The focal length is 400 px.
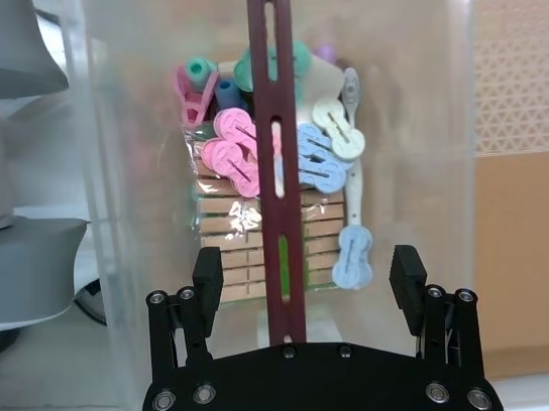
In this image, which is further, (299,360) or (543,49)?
(543,49)

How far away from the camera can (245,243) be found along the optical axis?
12.25 inches

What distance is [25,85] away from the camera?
0.354 m

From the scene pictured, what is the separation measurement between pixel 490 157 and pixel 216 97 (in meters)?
0.247

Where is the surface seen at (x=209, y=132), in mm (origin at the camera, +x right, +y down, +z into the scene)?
(-50, -56, 306)

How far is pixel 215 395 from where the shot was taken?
108mm

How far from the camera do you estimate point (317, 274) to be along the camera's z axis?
0.341m

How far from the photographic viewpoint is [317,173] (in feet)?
0.974

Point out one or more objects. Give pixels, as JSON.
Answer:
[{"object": "basket", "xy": [96, 176]}]

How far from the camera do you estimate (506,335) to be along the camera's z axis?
0.379 meters

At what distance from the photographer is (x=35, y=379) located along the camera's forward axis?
3.021 ft

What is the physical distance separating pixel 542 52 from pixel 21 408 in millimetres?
1196

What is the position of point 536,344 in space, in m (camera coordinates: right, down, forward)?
(0.259, 0.137, 0.380)

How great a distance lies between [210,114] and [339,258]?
0.511ft

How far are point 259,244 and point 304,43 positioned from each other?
15.7 cm

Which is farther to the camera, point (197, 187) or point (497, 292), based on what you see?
point (497, 292)

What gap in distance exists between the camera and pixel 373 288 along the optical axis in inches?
14.24

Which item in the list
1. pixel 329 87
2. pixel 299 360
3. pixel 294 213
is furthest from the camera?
pixel 329 87
